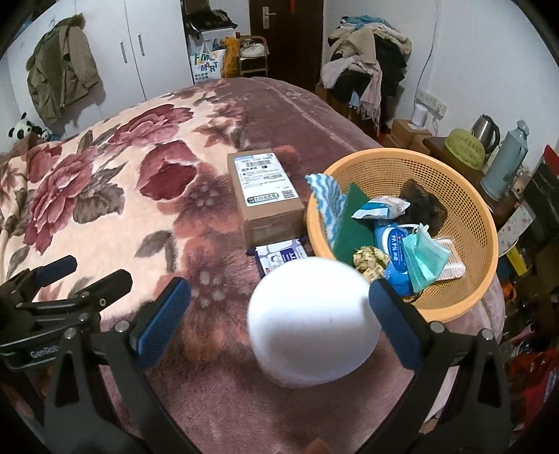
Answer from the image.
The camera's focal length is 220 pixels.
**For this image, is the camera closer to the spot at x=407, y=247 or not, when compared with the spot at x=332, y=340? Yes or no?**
No

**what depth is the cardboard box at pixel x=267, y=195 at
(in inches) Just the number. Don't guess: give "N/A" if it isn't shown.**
11.9

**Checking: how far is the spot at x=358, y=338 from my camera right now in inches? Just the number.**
4.7

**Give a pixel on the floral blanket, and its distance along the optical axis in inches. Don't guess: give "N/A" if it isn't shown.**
x=104, y=195, 16.8in

